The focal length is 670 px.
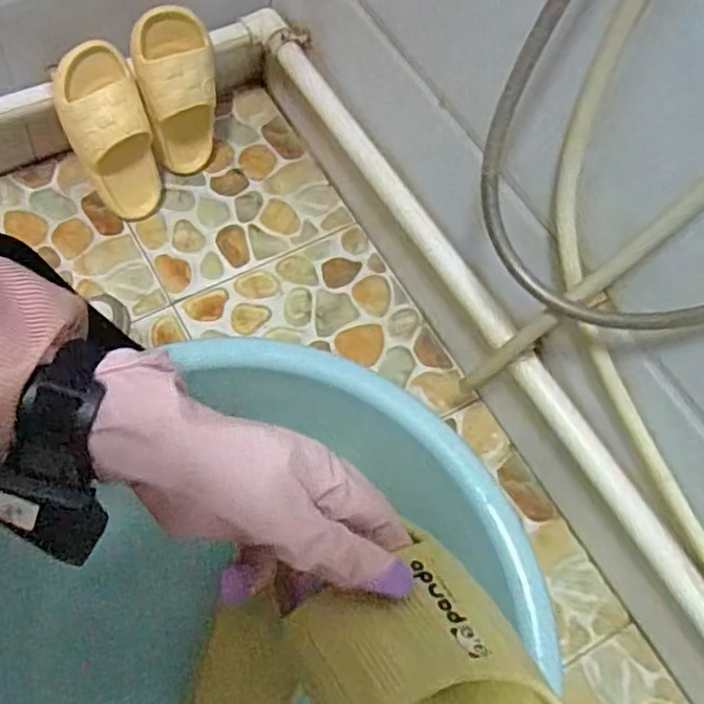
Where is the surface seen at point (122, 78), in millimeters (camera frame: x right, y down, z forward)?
(-291, -345, 791)

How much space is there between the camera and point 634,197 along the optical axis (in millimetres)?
581

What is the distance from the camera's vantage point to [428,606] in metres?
0.326

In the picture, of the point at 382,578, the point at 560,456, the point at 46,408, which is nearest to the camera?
the point at 46,408

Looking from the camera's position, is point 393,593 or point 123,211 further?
point 123,211

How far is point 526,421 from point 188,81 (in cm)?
61.6

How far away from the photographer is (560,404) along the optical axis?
789 millimetres

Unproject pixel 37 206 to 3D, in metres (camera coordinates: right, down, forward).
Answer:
(-0.457, -0.212, 0.896)

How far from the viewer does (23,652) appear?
0.474m

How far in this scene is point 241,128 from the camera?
103.5 centimetres

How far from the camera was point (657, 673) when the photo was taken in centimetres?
86.0

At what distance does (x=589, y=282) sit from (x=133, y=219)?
62.5 cm

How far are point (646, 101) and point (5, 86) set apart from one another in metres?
0.690

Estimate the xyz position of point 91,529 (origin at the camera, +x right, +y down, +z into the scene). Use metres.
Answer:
(-0.127, 0.085, 0.308)

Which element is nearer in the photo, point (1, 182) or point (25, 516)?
point (25, 516)

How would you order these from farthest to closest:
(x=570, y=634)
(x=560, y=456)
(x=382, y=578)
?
(x=560, y=456), (x=570, y=634), (x=382, y=578)

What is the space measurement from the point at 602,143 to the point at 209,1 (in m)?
0.557

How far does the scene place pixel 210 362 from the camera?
0.538m

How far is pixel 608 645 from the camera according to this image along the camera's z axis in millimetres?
855

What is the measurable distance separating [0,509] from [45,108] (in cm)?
70.2

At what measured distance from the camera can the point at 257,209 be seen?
3.257 feet

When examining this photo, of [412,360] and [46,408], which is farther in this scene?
[412,360]

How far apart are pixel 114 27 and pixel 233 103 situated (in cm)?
26.8
